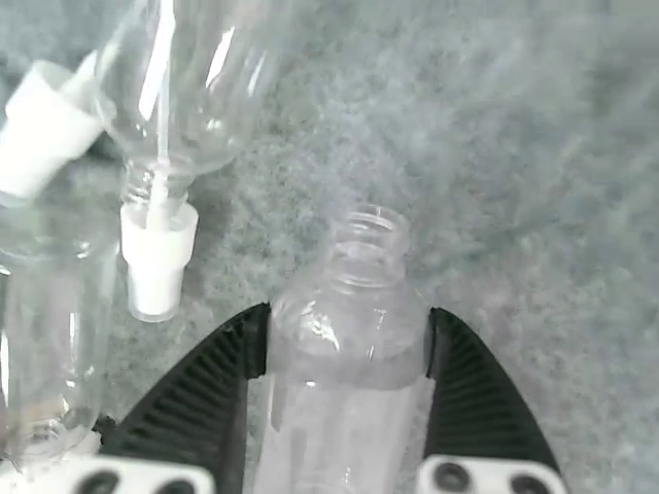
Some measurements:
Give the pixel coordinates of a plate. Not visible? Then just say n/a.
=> n/a
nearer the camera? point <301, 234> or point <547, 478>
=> point <547, 478>
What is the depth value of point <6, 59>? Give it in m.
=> approximately 0.142 m
